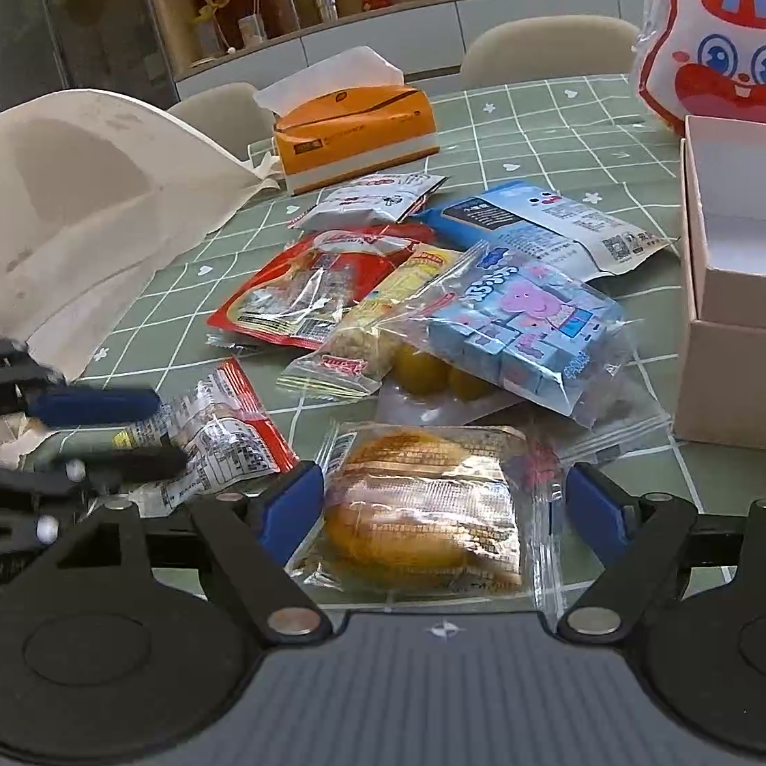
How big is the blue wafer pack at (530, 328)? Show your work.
True span ≈ 8.5 cm
Endpoints: (431, 282), (619, 370)
Span in the image = sqrt((619 - 431)^2 + (370 - 282)^2) = 208 px
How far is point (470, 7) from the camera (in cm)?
107.2
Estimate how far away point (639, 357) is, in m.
0.204
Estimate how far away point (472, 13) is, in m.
1.082
